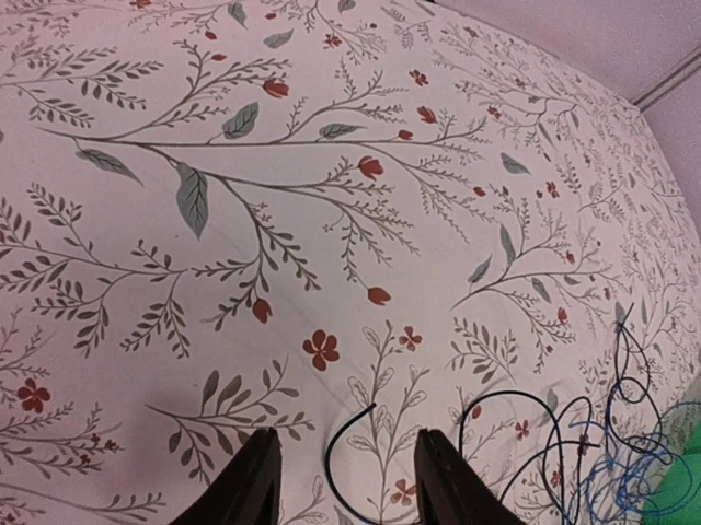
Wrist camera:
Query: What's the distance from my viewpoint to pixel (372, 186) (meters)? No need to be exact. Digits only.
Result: 0.20
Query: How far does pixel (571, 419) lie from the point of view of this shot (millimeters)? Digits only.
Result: 201
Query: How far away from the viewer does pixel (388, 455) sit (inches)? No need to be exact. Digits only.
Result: 6
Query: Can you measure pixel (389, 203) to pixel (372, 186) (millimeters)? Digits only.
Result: 13
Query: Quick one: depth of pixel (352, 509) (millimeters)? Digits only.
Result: 138
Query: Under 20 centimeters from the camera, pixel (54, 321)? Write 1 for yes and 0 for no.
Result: 1
